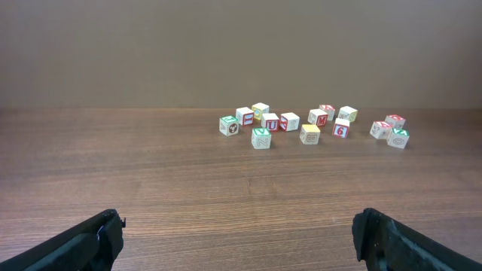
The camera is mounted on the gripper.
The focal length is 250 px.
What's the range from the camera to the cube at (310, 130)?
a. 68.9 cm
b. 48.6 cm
b
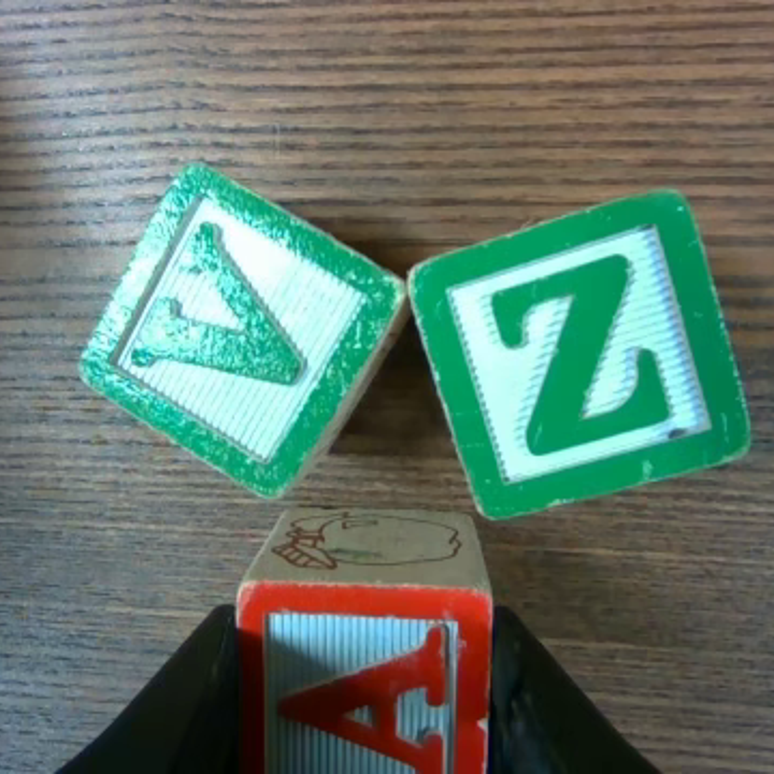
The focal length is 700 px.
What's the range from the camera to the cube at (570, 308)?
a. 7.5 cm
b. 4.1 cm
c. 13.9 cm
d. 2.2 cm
a
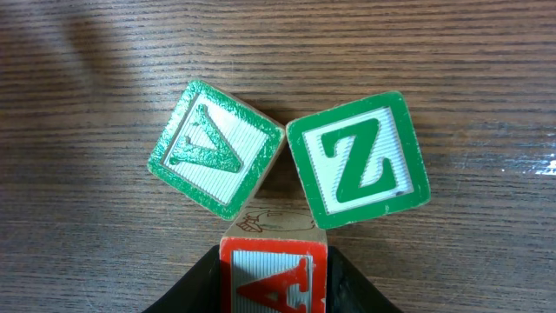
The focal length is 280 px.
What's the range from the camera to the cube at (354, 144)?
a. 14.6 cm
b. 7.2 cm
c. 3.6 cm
b
